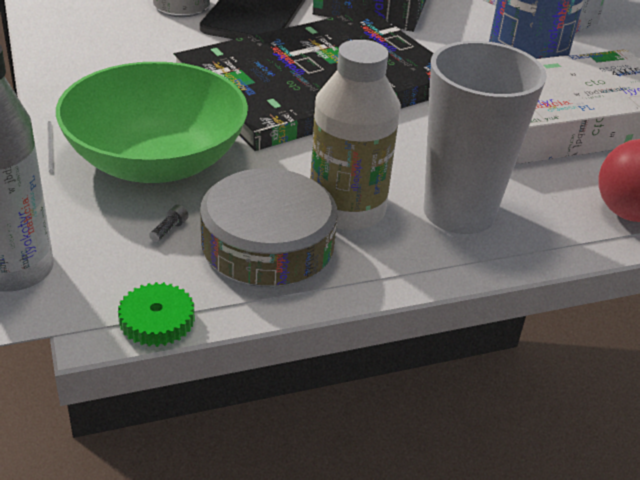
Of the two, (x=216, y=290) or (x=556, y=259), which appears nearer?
(x=216, y=290)

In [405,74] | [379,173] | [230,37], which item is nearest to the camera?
[379,173]

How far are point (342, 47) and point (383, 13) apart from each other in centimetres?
30.4

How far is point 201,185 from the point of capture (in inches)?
24.59

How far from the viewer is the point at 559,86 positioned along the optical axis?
27.61 inches

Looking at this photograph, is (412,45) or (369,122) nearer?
(369,122)

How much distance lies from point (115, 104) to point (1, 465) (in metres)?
1.025

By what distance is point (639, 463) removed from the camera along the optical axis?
5.179 ft

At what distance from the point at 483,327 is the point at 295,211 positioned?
1219 millimetres

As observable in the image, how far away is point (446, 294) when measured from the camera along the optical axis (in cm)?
55.5

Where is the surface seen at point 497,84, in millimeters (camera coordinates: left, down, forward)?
(-116, -102, 587)

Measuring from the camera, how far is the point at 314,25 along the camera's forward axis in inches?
31.26

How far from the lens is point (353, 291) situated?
0.551 metres

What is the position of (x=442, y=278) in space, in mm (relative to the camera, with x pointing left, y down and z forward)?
(-77, 24, 566)

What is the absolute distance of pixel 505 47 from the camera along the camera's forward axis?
57.3 centimetres

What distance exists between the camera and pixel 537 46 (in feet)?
2.472

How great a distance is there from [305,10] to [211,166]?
27.9 centimetres

